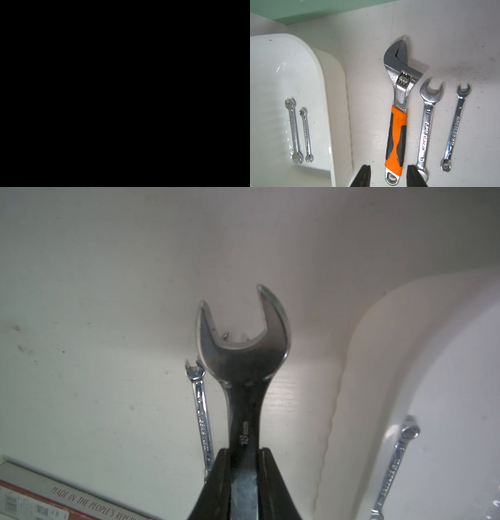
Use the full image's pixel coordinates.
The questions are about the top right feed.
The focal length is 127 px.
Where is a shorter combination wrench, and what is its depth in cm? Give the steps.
Pixel: (456, 128)
Edges: (445, 172), (465, 84)
Span in the image = √((465 - 445)² + (172 - 84)²) = 90 px
True span ≈ 12.0 cm
Depth = focal length × true span / span in the image = 127 × 12.0 / 90 = 16.9 cm
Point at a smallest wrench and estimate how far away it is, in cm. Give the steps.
Pixel: (306, 136)
Edges: (302, 107), (309, 162)
Span in the image = √((309 - 302)² + (162 - 107)²) = 55 px
True span ≈ 10.1 cm
Depth = focal length × true span / span in the image = 127 × 10.1 / 55 = 23.3 cm
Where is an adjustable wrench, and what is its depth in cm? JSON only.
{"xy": [396, 128], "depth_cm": 17.9}
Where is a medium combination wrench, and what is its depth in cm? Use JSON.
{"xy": [426, 124], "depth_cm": 17.9}
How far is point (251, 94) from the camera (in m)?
0.20
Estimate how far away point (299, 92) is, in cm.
22.0
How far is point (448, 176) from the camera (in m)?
0.19
